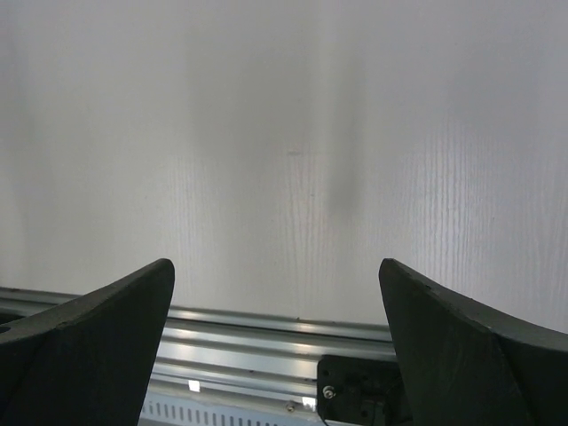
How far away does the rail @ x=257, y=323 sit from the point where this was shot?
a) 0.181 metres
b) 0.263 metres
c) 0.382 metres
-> c) 0.382 metres
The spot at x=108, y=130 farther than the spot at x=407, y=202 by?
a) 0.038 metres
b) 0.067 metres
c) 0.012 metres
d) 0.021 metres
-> b) 0.067 metres
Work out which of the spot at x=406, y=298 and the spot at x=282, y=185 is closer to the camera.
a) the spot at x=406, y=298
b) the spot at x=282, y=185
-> a) the spot at x=406, y=298
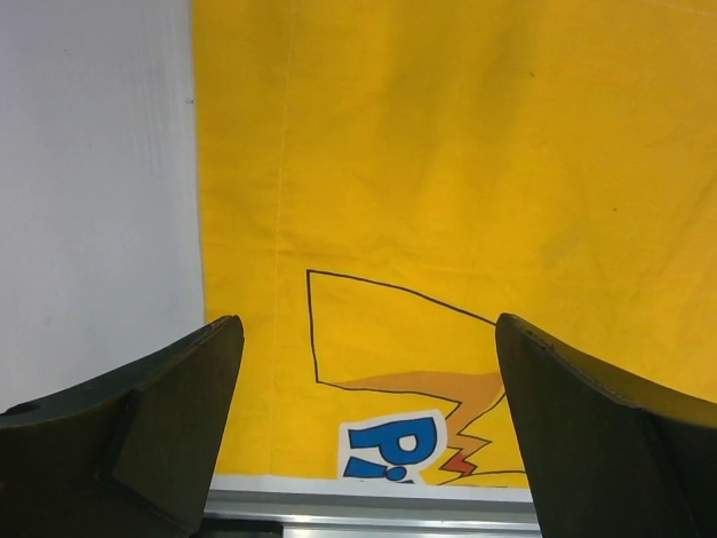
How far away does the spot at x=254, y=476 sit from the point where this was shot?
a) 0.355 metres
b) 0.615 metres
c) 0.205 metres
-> a) 0.355 metres
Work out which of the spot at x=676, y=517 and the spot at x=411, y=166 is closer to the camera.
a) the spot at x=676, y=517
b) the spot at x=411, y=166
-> a) the spot at x=676, y=517
